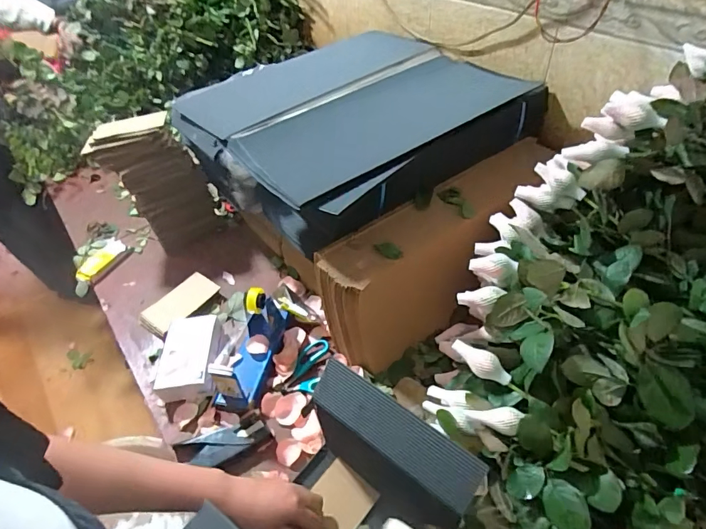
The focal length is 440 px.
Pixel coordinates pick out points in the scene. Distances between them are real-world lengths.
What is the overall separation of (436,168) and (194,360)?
535mm

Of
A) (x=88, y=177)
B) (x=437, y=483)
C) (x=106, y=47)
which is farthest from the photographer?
(x=106, y=47)

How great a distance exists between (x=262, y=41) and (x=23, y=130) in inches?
32.52

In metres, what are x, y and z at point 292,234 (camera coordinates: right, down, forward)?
(-0.114, -0.056, 0.821)

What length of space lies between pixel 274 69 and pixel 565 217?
2.494 feet

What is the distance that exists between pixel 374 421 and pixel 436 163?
465 mm

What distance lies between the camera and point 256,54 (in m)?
1.439

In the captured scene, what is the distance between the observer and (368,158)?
91.7 cm

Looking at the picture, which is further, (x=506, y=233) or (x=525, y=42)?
(x=525, y=42)

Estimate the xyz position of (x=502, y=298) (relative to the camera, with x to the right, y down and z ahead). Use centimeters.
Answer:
(21.1, 4.7, 61.7)

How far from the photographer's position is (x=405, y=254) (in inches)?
27.52

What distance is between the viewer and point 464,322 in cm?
78.7

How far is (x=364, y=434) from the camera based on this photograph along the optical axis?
1.668 feet

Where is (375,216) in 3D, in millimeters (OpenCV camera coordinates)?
(39, -82, 747)

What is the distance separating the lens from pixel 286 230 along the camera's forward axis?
2.708 ft

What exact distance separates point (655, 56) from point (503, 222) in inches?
14.81

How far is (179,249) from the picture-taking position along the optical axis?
3.500 feet

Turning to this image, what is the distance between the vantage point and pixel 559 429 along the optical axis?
0.530 meters

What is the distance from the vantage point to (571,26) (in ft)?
2.626

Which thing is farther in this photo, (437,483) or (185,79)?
(185,79)

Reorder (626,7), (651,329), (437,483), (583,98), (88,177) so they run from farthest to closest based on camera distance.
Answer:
(88,177) → (583,98) → (626,7) → (651,329) → (437,483)

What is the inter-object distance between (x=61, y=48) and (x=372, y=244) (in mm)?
1818

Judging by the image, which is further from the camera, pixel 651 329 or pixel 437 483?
pixel 651 329
